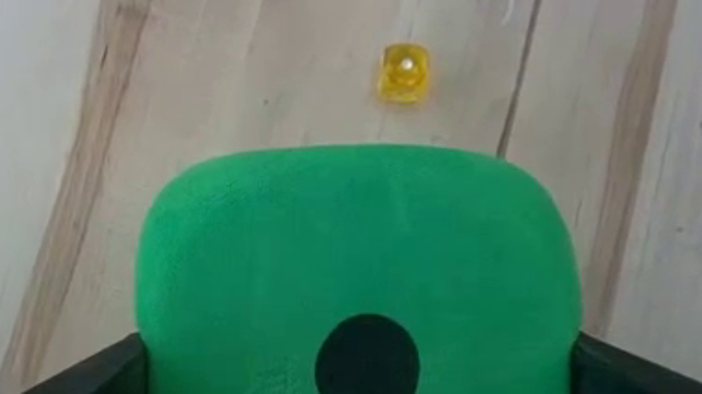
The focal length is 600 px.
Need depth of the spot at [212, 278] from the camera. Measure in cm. 9.6 cm.
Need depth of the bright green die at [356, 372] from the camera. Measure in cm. 9.5 cm.
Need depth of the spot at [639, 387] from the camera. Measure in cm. 8.4 cm.
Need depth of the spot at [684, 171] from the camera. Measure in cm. 19.9 cm.
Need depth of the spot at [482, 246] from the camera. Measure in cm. 10.0 cm.
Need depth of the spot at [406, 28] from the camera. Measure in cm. 20.0 cm.
